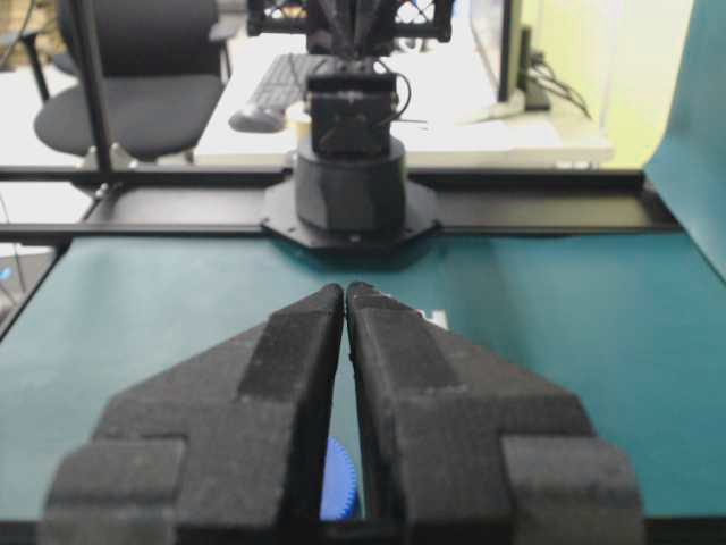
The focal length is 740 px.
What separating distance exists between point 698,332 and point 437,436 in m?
0.668

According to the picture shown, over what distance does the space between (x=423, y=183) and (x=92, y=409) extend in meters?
0.527

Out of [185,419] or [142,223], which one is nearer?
[185,419]

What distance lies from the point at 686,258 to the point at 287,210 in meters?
0.441

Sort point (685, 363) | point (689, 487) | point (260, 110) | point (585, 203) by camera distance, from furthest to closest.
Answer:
point (260, 110) → point (585, 203) → point (685, 363) → point (689, 487)

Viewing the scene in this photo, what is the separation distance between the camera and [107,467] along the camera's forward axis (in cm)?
7.4

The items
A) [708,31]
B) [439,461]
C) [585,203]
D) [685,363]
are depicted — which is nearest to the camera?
[439,461]

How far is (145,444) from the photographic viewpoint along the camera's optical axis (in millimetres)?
77

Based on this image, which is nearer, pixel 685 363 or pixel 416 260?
pixel 685 363

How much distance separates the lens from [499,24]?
1.223 metres

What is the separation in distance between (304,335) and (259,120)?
1.094 meters

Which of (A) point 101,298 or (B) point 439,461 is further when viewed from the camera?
(A) point 101,298

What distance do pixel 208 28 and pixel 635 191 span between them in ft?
5.166

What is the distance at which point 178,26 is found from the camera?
213.6 cm

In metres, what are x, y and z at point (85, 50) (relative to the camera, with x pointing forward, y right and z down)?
(0.847, -0.314, -0.268)

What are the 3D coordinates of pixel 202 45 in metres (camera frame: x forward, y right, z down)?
(2.177, -0.461, -0.701)

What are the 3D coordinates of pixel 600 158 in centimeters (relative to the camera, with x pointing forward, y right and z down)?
(113.9, 37.4, -19.3)

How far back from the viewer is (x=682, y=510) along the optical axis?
0.494m

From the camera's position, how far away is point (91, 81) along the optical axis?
0.869 meters

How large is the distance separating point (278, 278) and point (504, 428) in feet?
2.225

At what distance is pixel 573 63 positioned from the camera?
216.1 cm

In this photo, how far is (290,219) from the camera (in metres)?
0.813

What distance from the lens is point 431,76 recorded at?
1.418 m
